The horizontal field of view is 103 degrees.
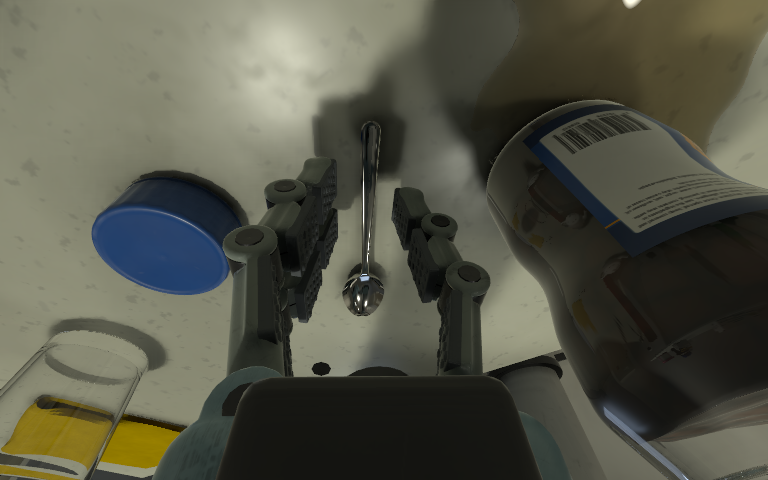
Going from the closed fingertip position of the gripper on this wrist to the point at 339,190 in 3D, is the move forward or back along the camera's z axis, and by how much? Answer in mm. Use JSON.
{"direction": "forward", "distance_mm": 24}

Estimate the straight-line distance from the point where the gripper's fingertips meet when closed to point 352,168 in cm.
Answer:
3.0

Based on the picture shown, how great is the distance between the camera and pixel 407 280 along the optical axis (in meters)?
0.219

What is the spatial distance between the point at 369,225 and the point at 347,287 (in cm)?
5.7

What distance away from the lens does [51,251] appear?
0.188m

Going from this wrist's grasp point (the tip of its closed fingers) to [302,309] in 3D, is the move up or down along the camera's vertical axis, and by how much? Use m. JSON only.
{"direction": "down", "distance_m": 0.039}

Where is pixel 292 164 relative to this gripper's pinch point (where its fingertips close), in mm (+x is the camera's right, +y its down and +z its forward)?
(-38, -25, 13)

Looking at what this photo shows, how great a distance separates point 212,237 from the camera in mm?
154

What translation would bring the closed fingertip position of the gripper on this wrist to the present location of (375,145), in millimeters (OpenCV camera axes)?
(5, -33, 6)

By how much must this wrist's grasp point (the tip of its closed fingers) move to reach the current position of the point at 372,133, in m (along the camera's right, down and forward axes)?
(0.003, -0.037, 0.001)

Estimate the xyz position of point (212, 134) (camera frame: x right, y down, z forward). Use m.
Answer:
(-0.081, -0.050, 0.146)

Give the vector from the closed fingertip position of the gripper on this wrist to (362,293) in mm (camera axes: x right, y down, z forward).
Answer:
(-7, 52, 77)

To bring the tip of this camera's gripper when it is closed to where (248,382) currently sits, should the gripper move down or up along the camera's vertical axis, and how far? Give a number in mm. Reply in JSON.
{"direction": "down", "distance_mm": 40}

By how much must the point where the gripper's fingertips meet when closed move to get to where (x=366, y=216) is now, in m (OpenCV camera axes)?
(-0.001, 0.000, 0.026)

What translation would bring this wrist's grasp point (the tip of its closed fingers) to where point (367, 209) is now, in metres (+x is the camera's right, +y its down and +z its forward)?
(0.000, -0.003, 0.024)

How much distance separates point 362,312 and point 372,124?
5.38 inches

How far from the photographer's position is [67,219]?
6.82 inches

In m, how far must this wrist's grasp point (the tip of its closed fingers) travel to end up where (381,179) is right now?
0.029

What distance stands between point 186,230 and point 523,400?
0.601 meters

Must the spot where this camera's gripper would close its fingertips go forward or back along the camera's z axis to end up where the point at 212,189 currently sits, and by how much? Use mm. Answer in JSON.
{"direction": "forward", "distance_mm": 20}
